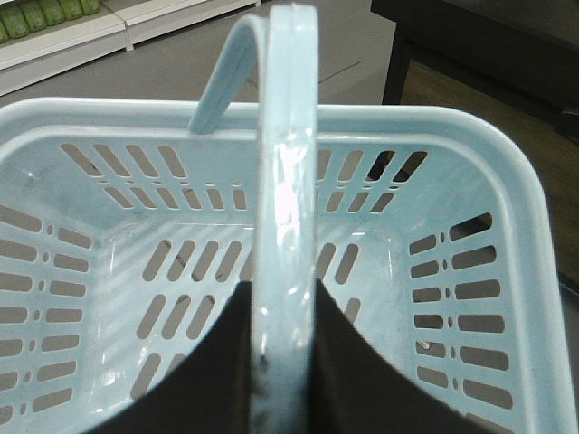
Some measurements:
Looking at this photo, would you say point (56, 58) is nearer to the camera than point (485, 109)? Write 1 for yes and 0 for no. 0
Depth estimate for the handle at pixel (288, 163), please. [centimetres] 10.4
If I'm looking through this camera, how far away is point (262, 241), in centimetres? 10.0
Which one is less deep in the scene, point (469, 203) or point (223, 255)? point (469, 203)
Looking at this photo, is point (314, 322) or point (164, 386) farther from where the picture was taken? point (314, 322)
